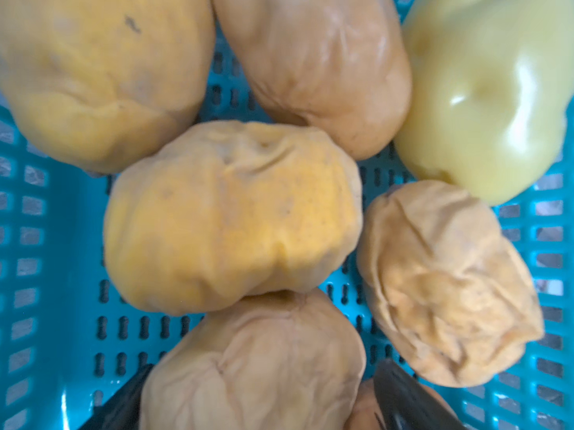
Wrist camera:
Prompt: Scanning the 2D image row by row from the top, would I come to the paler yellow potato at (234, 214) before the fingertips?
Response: yes

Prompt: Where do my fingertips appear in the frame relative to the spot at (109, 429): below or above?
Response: above

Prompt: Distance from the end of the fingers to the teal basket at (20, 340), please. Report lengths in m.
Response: 0.092 meters

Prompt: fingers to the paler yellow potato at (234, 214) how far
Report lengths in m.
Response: 0.063 meters

